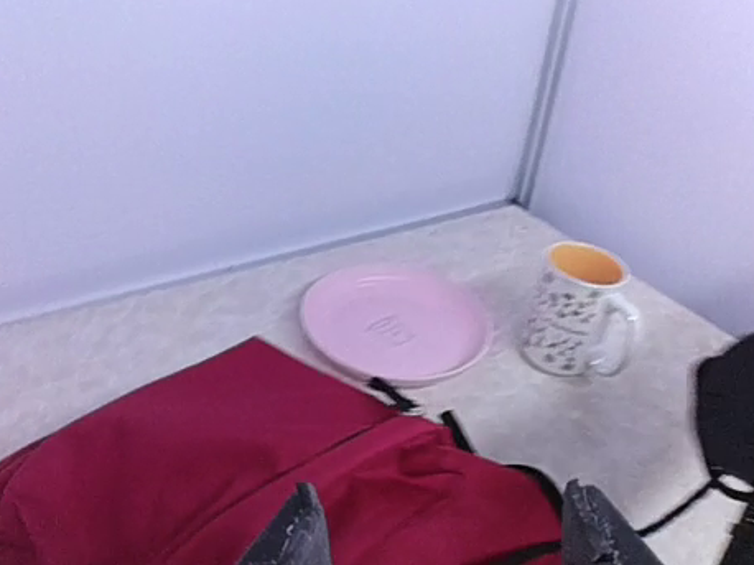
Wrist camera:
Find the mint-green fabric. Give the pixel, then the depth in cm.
not in the image
Point to the red fabric.
(157, 490)
